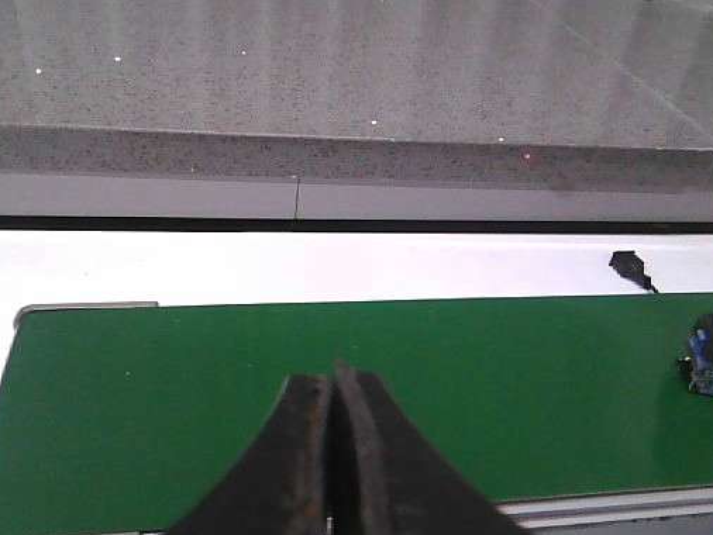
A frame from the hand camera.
* **real distance point column 300, row 423 to point column 324, row 240 (mm):** 513
* **sensor-to-point column 238, row 254 distance (mm):** 577
* **point column 298, row 75 z distance from camera (mm):** 667
* **point column 376, row 327 distance from lens (mm):** 417
* **point column 368, row 463 camera distance (mm):** 85
* **point column 300, row 423 range from camera (mm):** 97
* **distance from camera to point column 530, row 223 (mm):** 662
* **point column 324, row 240 z distance from camera (mm):** 608
